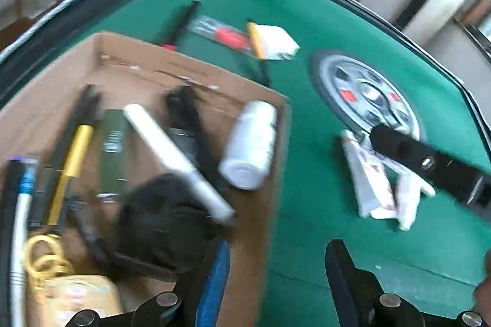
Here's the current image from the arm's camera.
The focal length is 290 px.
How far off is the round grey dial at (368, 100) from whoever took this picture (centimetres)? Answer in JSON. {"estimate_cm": 39.0}
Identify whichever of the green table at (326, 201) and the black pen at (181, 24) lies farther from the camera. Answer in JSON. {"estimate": "black pen"}
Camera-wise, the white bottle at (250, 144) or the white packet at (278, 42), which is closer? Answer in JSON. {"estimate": "white bottle"}
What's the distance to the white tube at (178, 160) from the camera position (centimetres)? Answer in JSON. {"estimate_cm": 18.6}
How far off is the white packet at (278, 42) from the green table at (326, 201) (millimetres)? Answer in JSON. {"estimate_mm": 217}
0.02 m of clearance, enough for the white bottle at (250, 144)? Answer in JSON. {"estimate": false}
